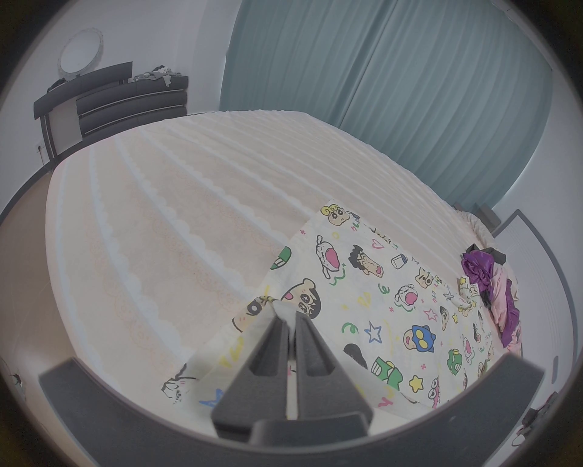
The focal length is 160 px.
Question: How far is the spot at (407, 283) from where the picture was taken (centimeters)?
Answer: 20.8 centimeters.

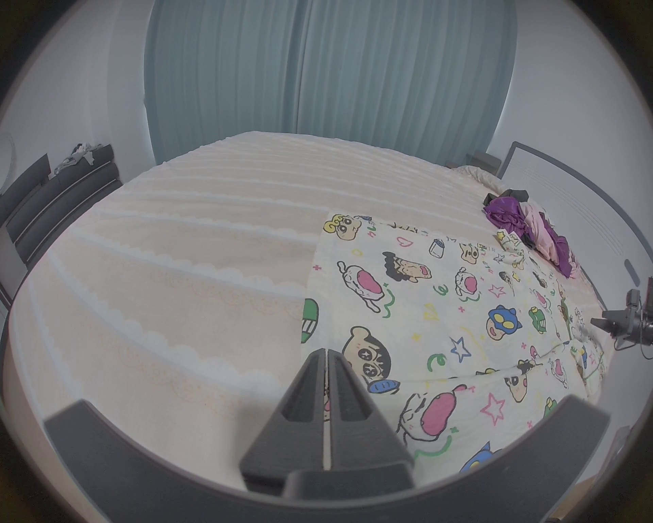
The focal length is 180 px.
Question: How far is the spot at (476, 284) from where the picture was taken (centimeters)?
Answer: 18.1 centimeters.

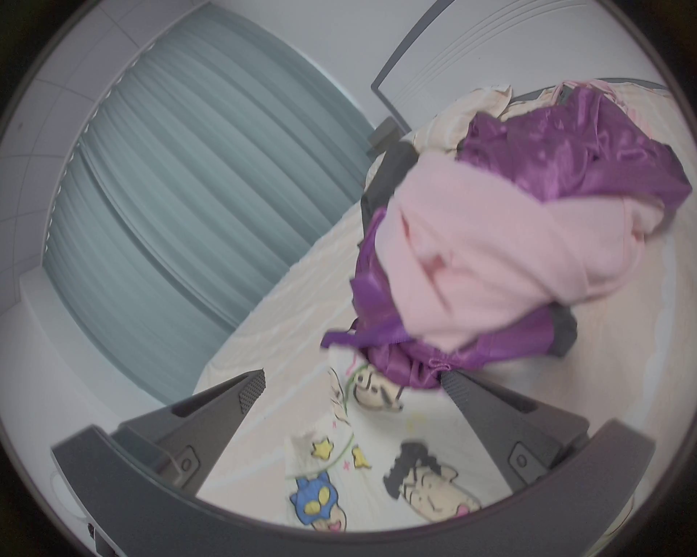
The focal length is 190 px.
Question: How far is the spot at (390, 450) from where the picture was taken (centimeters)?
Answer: 8.6 centimeters.

